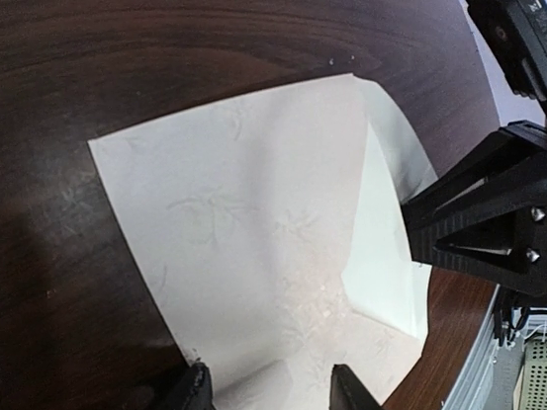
Input: Looking at this photo, what's the depth of the point at x=114, y=137 (centimetres)?
Output: Close to 8.5 cm.
Input: Quick one: depth of the point at x=198, y=40 (centimetres)?
Output: Close to 10.5 cm.
Input: In this image, which is closer: the point at x=345, y=235 or the point at x=525, y=348?
Output: The nearer one is the point at x=345, y=235.
Input: Tell me how far into the scene the point at x=427, y=105 sits, measured from the camera. [centimetres]
Output: Estimated at 22.9 cm.
Input: Is the point at x=245, y=316 more distant from the camera than 5 cm? Write 1 for yes and 0 for no.
Output: 1
Input: what is distance of the point at x=480, y=57 to the camera
[centimetres]
Output: About 42.3 cm from the camera.
